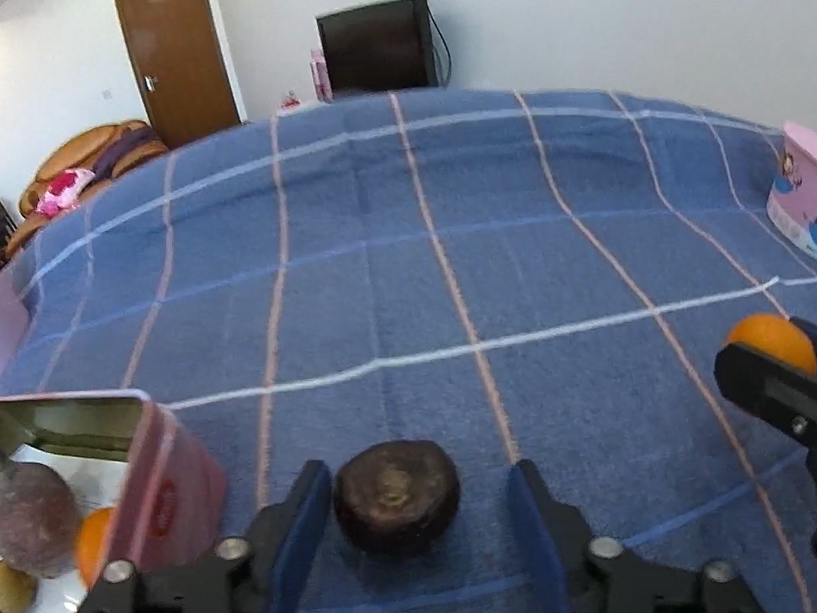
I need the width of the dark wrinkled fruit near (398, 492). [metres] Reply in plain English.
The width across the dark wrinkled fruit near (398, 492) works out to 0.03 metres.
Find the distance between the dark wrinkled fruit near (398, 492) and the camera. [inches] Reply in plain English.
Seen from the camera, the dark wrinkled fruit near (398, 492) lies at a depth of 4 inches.
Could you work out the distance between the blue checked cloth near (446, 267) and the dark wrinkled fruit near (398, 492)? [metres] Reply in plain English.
A string stretched from the blue checked cloth near (446, 267) to the dark wrinkled fruit near (398, 492) would measure 0.13 metres.
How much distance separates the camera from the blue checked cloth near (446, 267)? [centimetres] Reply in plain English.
The camera sees the blue checked cloth near (446, 267) at a depth of 20 centimetres.
